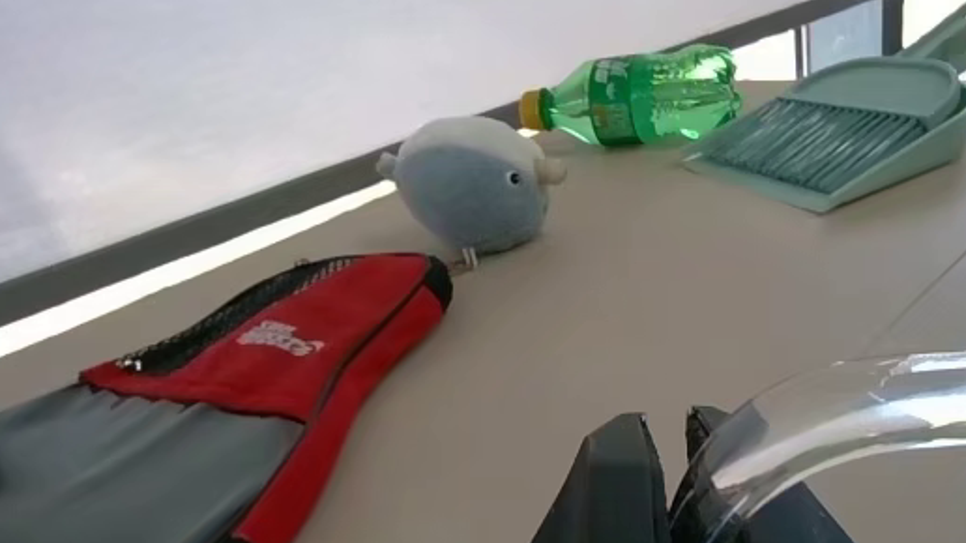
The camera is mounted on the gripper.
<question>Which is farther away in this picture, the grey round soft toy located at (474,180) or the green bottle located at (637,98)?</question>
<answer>the green bottle</answer>
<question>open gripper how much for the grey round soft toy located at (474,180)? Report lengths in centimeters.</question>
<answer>8.3 centimeters</answer>
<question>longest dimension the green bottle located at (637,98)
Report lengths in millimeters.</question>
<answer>164 millimeters</answer>
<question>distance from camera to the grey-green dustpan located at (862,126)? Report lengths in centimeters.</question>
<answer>42.1 centimeters</answer>
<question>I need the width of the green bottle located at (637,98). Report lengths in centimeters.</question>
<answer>6.0 centimeters</answer>
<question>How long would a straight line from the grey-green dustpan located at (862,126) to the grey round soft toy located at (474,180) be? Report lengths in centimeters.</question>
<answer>22.3 centimeters</answer>
